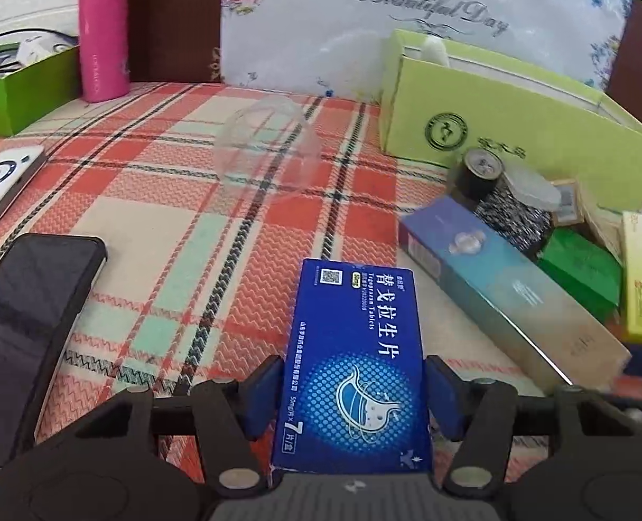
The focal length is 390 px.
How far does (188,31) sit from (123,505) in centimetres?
50.1

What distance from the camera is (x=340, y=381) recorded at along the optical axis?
13.3 cm

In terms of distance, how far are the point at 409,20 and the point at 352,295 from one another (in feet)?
1.182

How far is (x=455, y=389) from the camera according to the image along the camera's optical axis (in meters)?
0.109

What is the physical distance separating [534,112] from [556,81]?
178 millimetres

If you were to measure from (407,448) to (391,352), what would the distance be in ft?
0.131

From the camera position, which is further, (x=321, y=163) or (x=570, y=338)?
(x=321, y=163)

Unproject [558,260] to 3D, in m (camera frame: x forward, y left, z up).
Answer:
(0.210, -0.145, 0.001)

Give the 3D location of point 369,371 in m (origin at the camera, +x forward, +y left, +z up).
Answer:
(0.137, -0.017, -0.040)

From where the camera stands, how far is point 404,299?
0.548ft

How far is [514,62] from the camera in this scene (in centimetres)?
37.1

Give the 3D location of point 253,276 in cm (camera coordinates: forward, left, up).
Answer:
(20.5, 3.6, -0.9)

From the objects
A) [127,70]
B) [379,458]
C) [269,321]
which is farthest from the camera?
[127,70]

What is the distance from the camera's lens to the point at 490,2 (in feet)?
1.113

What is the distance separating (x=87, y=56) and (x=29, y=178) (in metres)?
0.217

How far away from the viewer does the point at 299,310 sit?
159mm

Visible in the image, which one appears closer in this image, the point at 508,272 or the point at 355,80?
the point at 508,272

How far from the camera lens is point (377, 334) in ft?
0.495

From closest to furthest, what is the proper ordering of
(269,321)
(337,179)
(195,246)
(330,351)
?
(330,351) < (269,321) < (195,246) < (337,179)

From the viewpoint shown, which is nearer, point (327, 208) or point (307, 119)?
point (327, 208)

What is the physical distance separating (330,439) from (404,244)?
5.53 inches

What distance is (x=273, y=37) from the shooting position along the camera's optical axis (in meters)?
0.406

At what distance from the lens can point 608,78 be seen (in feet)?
1.174
